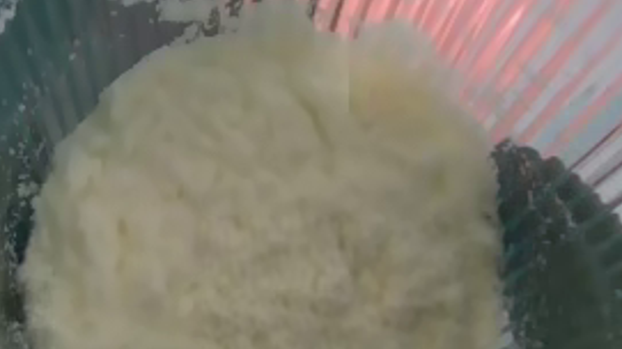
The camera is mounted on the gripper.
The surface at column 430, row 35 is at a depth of 13 cm.
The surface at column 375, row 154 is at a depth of 13 cm.
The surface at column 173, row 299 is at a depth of 11 cm.
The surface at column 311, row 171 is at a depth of 12 cm.
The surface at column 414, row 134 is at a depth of 13 cm.
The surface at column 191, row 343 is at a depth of 11 cm.
